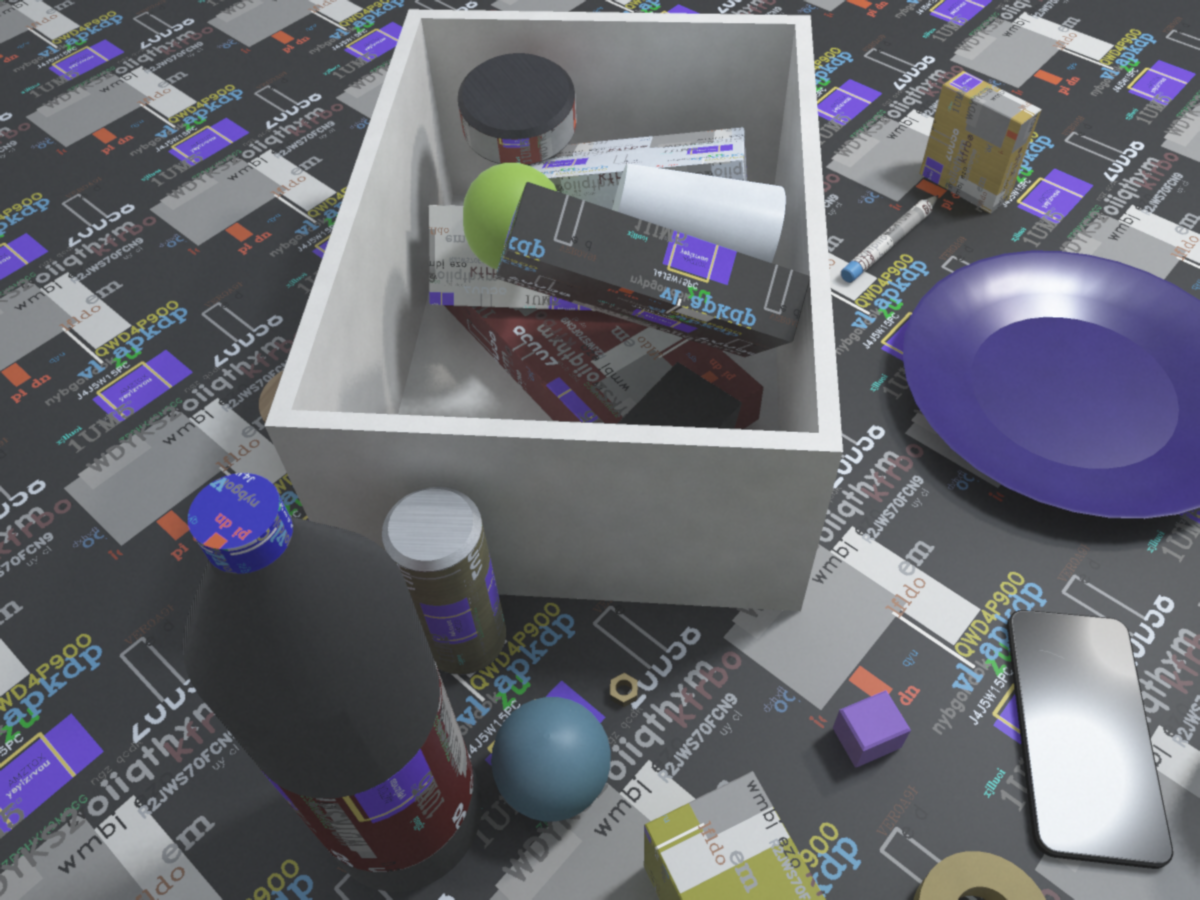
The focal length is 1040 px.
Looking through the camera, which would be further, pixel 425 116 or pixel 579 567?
pixel 425 116

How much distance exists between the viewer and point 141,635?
66.3 centimetres

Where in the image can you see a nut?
[621, 698]

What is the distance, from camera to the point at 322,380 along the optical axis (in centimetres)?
59.7

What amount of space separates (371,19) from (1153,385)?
0.830 metres

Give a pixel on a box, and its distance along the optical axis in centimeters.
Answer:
(978,141), 84.4 centimeters

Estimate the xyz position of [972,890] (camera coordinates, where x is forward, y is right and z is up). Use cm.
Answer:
(54.5, 19.6, -23.2)

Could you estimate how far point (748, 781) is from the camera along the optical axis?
20.44 inches

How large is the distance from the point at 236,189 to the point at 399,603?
0.651 m

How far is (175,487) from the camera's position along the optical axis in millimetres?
732

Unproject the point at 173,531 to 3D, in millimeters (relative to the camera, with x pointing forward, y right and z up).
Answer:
(710, -292, -56)

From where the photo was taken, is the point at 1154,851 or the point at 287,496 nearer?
the point at 1154,851

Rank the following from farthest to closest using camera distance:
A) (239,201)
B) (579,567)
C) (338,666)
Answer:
(239,201) → (579,567) → (338,666)

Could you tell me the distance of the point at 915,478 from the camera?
0.717 metres

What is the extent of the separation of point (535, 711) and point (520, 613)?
112mm

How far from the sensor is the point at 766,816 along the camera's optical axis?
508 mm

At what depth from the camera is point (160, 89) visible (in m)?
1.024

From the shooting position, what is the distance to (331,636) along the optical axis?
0.372 m

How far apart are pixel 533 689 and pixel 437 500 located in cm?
14.9
